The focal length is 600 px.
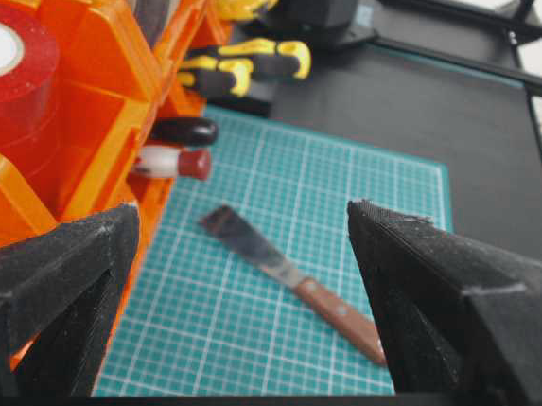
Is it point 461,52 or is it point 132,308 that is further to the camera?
point 461,52

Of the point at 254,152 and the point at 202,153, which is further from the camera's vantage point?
the point at 254,152

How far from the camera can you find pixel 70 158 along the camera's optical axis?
285mm

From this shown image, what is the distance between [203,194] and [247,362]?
178 mm

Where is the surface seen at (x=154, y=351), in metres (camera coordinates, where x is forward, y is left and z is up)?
(0.454, 0.088, -0.112)

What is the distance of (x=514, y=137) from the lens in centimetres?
74.9

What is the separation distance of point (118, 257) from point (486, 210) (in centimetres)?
56.7

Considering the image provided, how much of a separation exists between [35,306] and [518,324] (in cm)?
7.0

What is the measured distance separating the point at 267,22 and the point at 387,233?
0.693m

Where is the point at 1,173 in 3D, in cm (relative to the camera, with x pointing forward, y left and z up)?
(17.3, 7.9, 0.9)

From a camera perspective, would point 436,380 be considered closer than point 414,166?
Yes

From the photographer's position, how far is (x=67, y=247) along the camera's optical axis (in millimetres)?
110

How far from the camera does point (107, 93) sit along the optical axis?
0.850ft

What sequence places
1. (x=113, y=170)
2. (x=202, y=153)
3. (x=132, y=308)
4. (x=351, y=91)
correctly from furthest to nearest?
(x=351, y=91) > (x=132, y=308) > (x=202, y=153) > (x=113, y=170)

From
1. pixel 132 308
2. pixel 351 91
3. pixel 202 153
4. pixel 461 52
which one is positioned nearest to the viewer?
pixel 202 153

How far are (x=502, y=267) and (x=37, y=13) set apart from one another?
211 mm

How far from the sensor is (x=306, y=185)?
616 mm

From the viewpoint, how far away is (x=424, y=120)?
29.02 inches

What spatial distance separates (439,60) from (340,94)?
188mm

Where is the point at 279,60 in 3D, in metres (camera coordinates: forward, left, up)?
(0.421, -0.006, 0.100)

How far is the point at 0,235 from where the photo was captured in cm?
20.5

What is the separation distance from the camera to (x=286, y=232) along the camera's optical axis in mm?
566

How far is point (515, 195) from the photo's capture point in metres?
0.671
